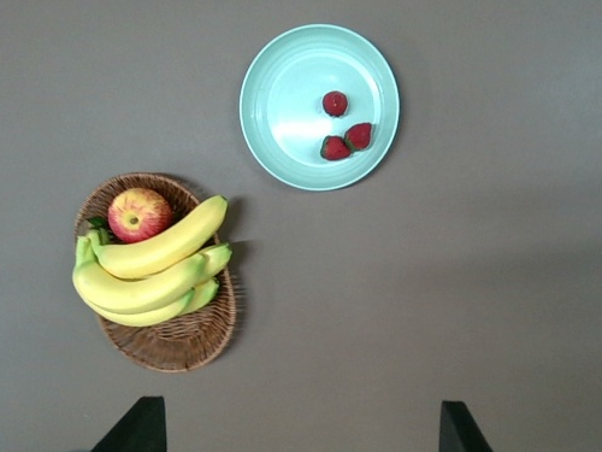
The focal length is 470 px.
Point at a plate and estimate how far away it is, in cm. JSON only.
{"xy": [312, 60], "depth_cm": 58.0}
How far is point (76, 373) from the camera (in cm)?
70.3
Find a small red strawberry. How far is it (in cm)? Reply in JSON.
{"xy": [334, 147], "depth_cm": 57.7}
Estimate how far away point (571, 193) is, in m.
0.585
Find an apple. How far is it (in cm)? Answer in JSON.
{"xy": [139, 211], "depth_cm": 57.0}
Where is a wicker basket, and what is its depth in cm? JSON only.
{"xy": [187, 341], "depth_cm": 66.1}
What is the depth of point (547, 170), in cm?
58.2
